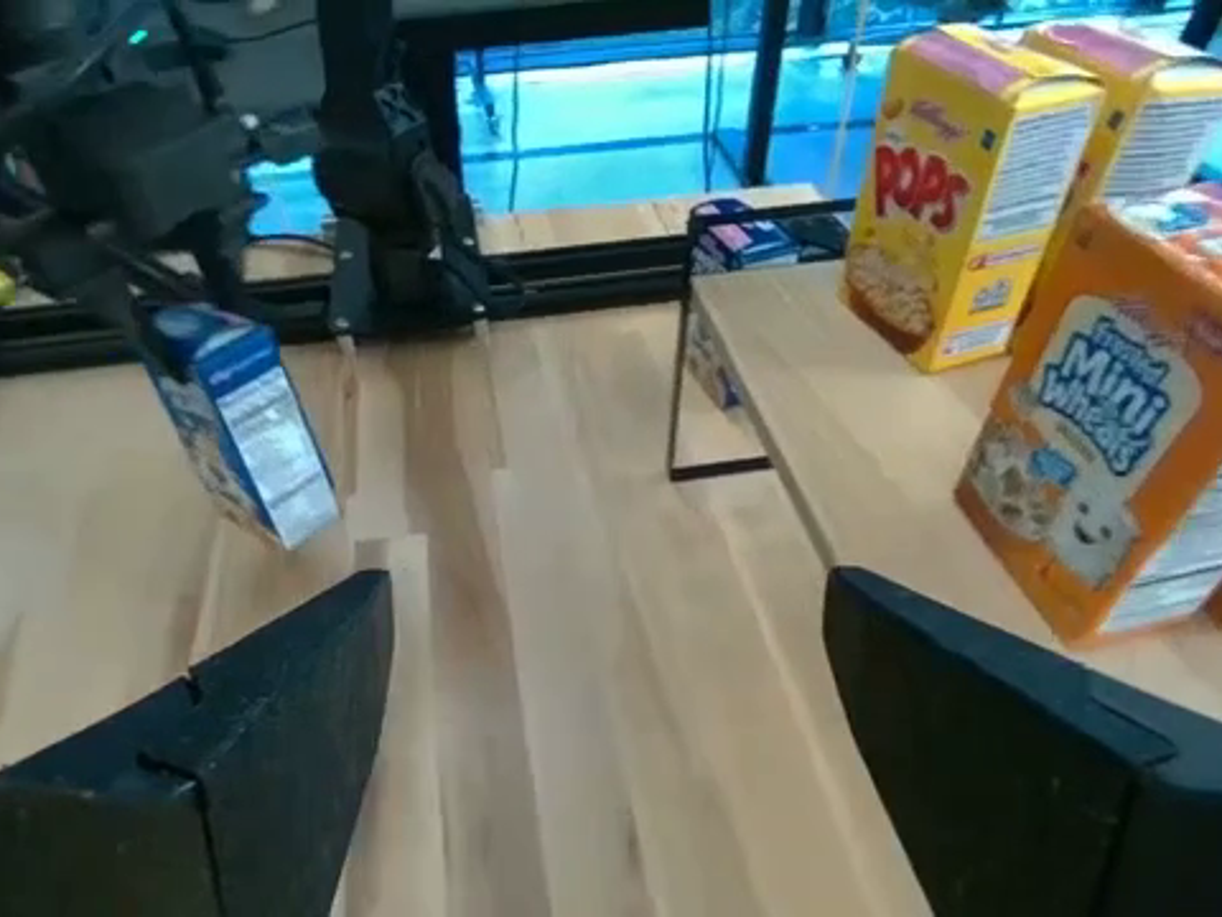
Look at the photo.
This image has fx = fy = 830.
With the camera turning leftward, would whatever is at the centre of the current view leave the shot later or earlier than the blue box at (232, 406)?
earlier
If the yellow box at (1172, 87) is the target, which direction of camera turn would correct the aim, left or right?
right
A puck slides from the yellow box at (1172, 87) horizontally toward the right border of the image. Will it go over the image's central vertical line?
no
